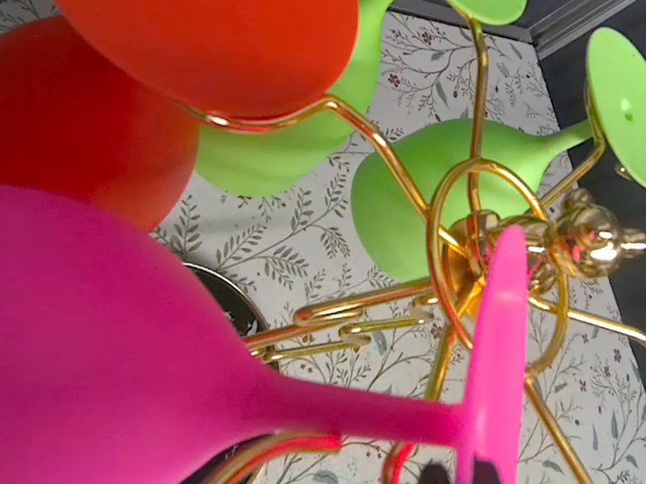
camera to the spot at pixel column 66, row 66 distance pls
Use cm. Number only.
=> 19.2
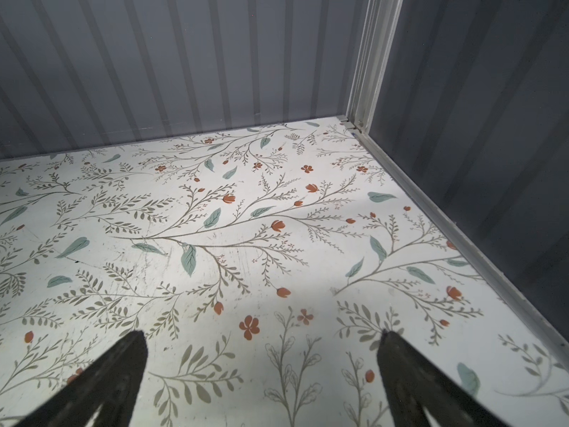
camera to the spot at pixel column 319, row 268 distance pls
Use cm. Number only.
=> 23.2
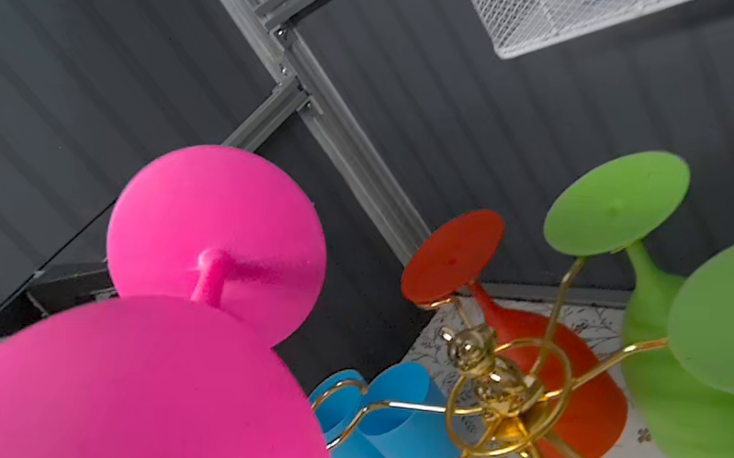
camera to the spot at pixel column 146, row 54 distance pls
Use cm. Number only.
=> 77.3
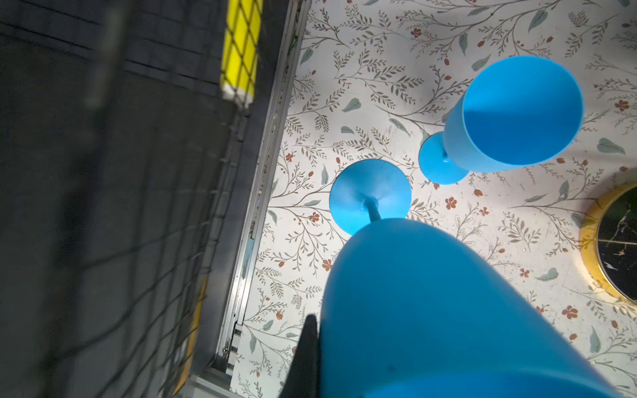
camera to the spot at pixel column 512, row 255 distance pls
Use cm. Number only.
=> 31.4
